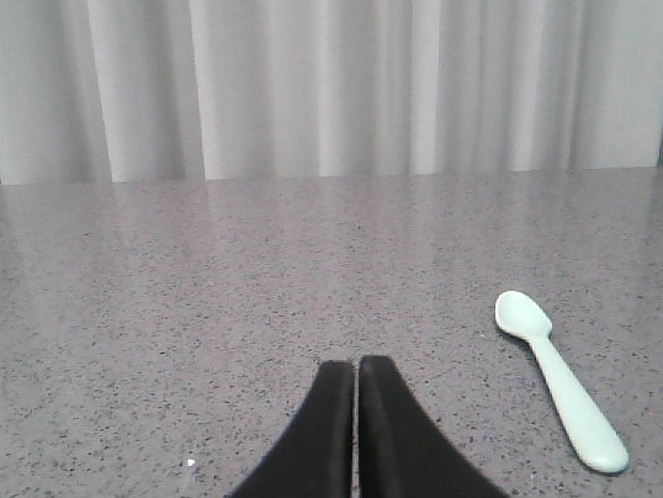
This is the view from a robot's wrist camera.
Relative to the gripper, the spoon at (562, 393) is on the right.
